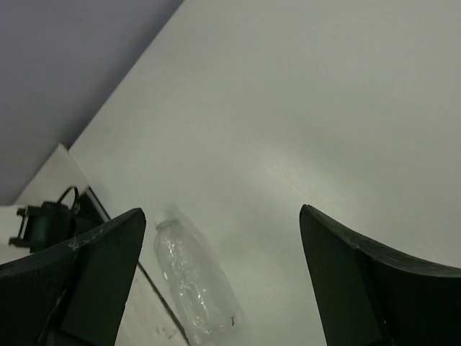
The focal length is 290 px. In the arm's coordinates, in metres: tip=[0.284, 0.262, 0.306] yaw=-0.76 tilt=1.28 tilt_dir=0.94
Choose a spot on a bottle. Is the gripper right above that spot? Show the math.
Bottle: at (202, 295)
Where the gripper would land: (312, 256)
Offset right in the picture: about -0.171 m
Offset up in the picture: about -0.048 m
Picture right, in the arm's axes = (cos(yaw), sin(yaw)) = (cos(-0.76), sin(-0.76)) = (0.725, -0.689)
Picture up, in the arm's axes = (-sin(yaw), cos(yaw)) = (0.689, 0.725)
Move = offset right * picture right + offset up * picture up = -0.171 * (0.725, -0.689) + (-0.048) * (0.689, 0.725) = (-0.157, 0.083) m
Target = tip + move = (0.284, 0.262) + (-0.157, 0.083) = (0.127, 0.345) m
Length of the move = sqrt((-0.157)^2 + 0.083^2) = 0.178 m
Lined up (within 0.02 m)? 0.178 >= 0.02, so no
